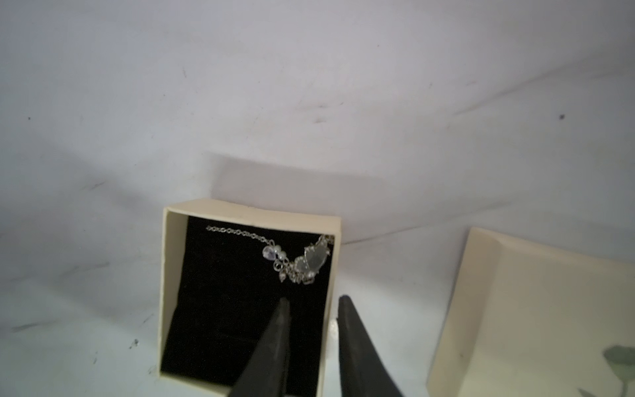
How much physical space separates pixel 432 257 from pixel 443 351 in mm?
48

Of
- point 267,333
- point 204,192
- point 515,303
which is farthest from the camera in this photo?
point 204,192

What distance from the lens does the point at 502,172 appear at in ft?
0.369

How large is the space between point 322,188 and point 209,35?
11.0 cm

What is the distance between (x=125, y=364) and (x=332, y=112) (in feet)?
0.694

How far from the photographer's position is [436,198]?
0.118m

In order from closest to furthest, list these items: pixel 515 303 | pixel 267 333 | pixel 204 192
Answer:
pixel 267 333, pixel 515 303, pixel 204 192

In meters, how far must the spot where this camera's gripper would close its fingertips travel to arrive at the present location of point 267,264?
0.035

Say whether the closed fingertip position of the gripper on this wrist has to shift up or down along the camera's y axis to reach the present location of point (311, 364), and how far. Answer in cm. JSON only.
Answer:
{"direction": "down", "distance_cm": 3.0}

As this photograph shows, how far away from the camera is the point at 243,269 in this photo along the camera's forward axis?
0.119 metres

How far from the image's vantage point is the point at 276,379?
0.206 feet

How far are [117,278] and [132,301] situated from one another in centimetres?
1.8

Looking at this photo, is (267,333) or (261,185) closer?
(267,333)

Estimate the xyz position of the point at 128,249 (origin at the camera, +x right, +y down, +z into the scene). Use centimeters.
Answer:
(-12.3, 3.7, 15.0)

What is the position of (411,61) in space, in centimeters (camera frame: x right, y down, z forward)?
(5.3, -6.4, 11.7)

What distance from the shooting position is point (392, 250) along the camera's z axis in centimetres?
12.3

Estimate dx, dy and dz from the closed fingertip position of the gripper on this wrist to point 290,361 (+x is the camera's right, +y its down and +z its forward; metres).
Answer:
(-0.010, 0.029, 0.016)

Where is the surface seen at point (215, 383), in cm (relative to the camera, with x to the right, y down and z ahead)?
(-4.5, 8.6, 10.6)

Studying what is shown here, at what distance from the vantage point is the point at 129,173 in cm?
14.7

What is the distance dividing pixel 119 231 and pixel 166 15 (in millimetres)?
135

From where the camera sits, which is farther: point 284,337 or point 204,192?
point 204,192

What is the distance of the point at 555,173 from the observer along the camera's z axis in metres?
0.109

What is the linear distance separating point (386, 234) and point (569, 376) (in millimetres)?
93

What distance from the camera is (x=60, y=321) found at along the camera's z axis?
163 millimetres

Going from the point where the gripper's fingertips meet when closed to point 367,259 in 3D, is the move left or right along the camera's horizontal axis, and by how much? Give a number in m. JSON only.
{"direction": "right", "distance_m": 0.032}

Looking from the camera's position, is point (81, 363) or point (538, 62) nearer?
point (538, 62)

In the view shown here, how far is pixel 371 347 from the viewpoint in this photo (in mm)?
69
